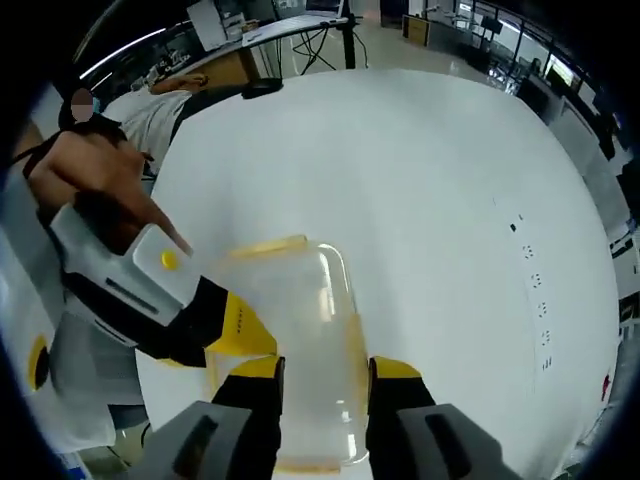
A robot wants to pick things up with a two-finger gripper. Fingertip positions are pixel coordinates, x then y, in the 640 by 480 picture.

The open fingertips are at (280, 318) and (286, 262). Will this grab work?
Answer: No

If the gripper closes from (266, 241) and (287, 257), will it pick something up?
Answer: No

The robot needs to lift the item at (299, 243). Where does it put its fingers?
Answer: [[275, 235], [278, 263]]

